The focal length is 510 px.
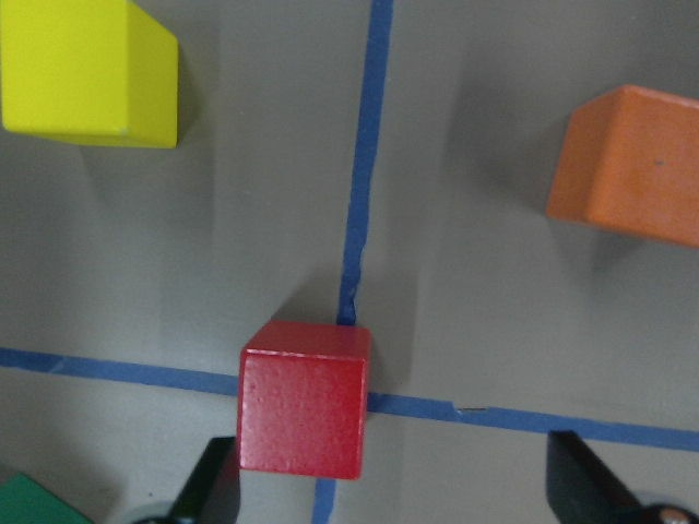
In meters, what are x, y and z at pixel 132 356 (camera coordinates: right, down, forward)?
(-0.106, 0.046, 0.245)

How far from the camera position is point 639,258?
227mm

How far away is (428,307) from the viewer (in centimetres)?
23.5

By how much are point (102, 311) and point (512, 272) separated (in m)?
0.194

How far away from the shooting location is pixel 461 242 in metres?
0.231

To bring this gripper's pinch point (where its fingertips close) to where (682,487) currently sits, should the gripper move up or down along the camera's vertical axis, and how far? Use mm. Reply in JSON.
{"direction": "down", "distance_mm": 49}

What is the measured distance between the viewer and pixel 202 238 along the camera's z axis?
0.777ft

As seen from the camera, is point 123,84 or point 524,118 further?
point 524,118

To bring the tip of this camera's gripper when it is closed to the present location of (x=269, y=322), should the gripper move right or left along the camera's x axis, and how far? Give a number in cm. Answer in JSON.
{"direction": "left", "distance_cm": 5.0}

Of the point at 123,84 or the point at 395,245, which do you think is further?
the point at 395,245

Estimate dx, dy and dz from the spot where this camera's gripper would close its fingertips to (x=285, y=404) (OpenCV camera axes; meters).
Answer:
(-0.037, -0.003, 0.034)

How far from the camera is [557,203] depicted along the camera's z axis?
213mm

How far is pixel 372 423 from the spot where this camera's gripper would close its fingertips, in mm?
85

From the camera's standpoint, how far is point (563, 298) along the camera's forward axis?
0.231 m

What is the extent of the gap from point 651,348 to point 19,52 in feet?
0.939

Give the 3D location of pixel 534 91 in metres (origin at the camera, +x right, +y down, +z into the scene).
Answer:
(0.080, -0.075, 0.221)

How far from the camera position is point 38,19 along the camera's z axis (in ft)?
0.592

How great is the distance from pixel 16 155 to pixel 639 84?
0.283m

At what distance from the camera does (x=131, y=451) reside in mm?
251

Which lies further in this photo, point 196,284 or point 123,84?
point 196,284

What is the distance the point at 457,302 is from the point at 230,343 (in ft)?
0.355

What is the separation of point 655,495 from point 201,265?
24.1 centimetres

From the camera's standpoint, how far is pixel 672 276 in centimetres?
22.8

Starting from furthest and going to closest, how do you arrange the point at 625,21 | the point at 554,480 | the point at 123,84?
the point at 625,21
the point at 123,84
the point at 554,480

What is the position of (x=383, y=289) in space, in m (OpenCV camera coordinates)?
(0.015, 0.013, 0.236)

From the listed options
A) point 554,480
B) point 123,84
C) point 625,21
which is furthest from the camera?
point 625,21

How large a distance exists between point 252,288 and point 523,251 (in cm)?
12.6
